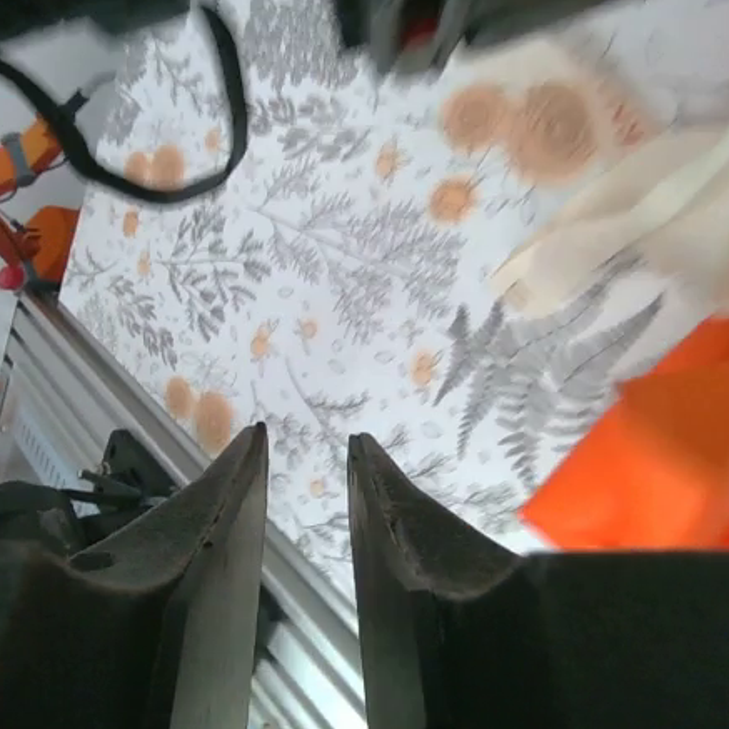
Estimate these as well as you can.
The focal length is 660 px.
Query: Is it a move to the right to line the TCP up with the orange paper at pixel (716, 449)? True or false?
Result: true
Query: how much further does the gripper need to advance to be level with the orange paper at pixel (716, 449)
Answer in inches. Digits only.
Result: 0.3
